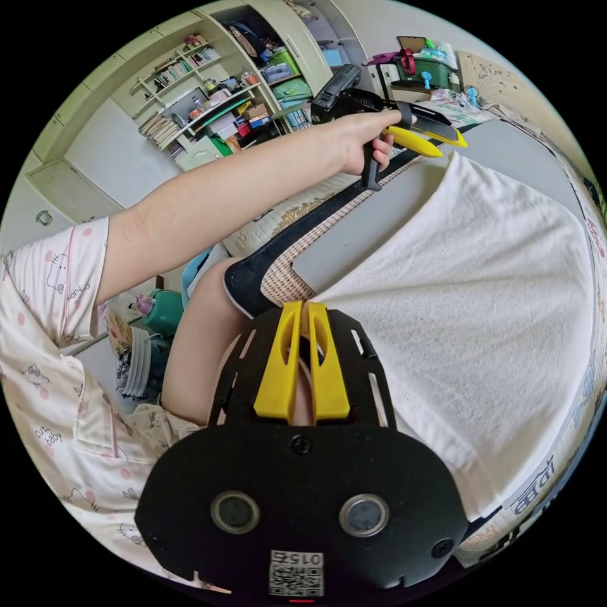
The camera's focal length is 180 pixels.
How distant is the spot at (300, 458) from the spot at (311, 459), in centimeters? 0.3
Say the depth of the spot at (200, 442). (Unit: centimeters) 4.3
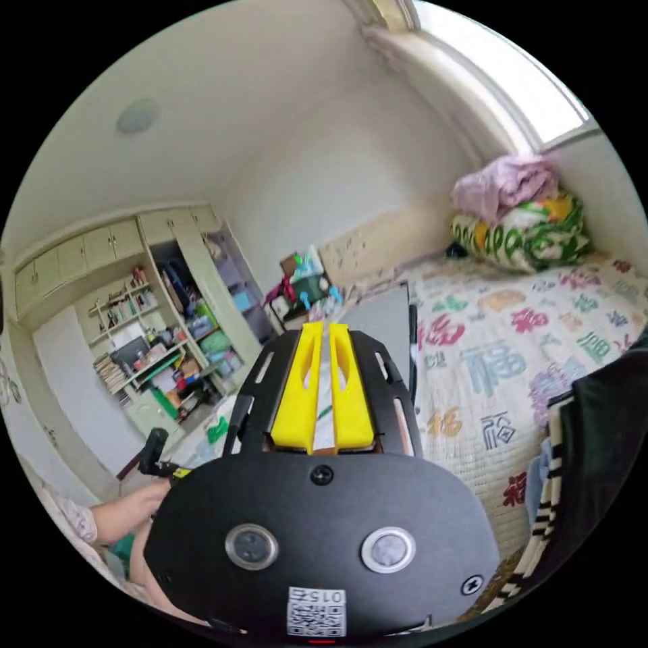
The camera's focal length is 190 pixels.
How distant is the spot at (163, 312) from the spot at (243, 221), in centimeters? 226.9
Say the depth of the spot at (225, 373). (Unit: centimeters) 307.3
